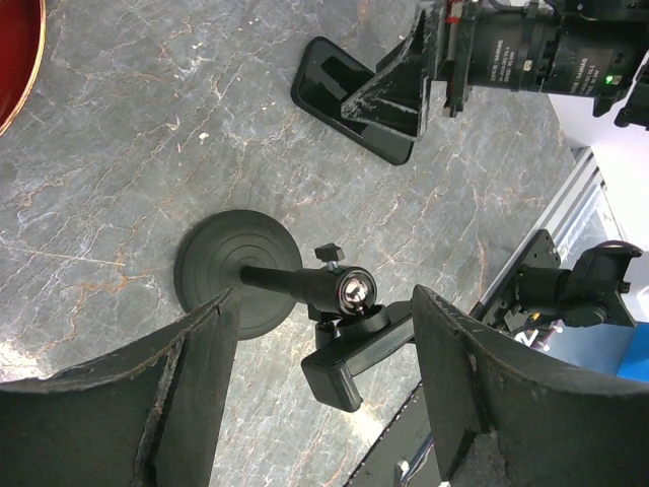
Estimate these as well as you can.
The estimated depth of pixel [81, 344] from the camera is 28.7 cm.
Pixel [459, 337] is at a depth of 9.6 cm.
The camera is separated from pixel [314, 24] by 39.3 cm.
Pixel [528, 41] lies at roughly 27.9 cm from the camera.
Measured from the camera, the closer of pixel [521, 339] and pixel [230, 299] is pixel [230, 299].
Seen from the camera, pixel [178, 259] lies at a depth of 31.9 cm.
The Euclidean distance from pixel [528, 41] to pixel [459, 337] measures 27.1 cm.
